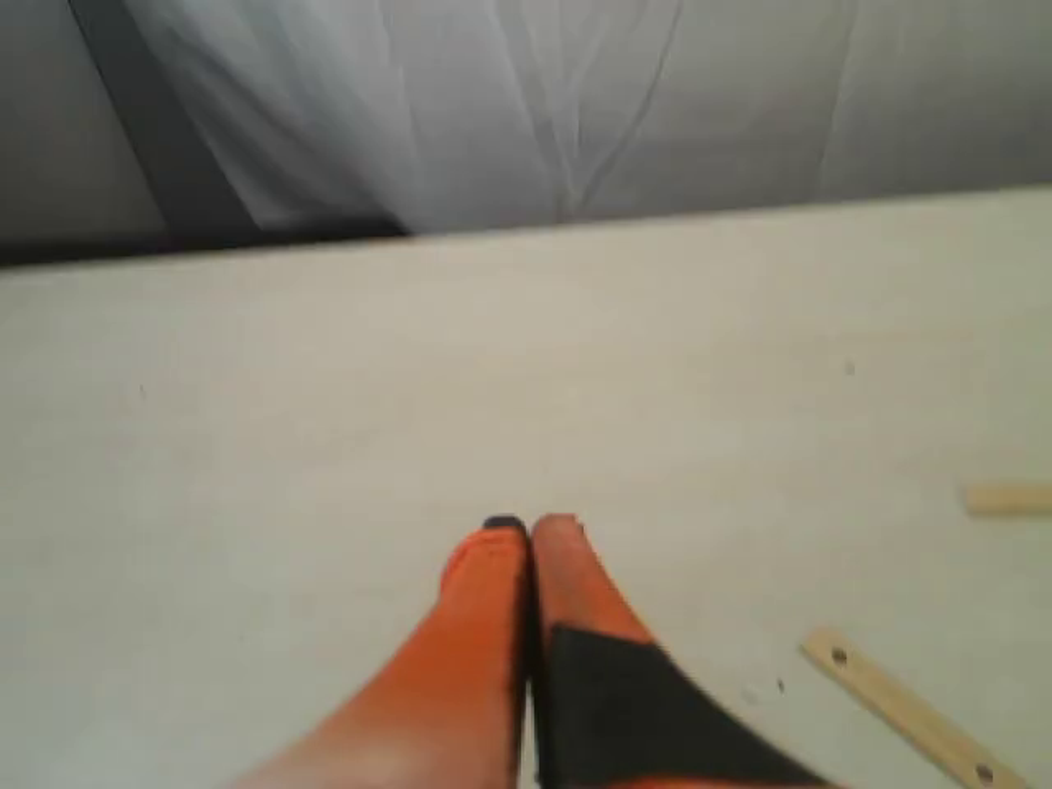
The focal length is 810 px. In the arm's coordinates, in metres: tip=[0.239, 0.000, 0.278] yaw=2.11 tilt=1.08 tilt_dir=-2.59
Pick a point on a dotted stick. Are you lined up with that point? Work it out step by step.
Dotted stick: at (906, 714)
Where the gripper would land if lowered straight down: below the picture
Offset right in the picture ≈ 0.176 m
Offset up in the picture ≈ 0.076 m
Picture right, in the arm's axes = (cos(yaw), sin(yaw)) = (cos(2.11), sin(2.11)) = (-0.513, 0.858)
Picture up, in the arm's axes = (-sin(yaw), cos(yaw)) = (-0.858, -0.513)
Move = offset right × picture right + offset up × picture up = 0.176 × (-0.513, 0.858) + 0.076 × (-0.858, -0.513) = (-0.155, 0.112) m
New position = tip + move = (0.239, 0.000) + (-0.155, 0.112) = (0.084, 0.112) m
Distance to move = √((-0.155)² + 0.112²) = 0.191 m
Lined up (within 0.02 m)? 0.191 ≥ 0.02, so no
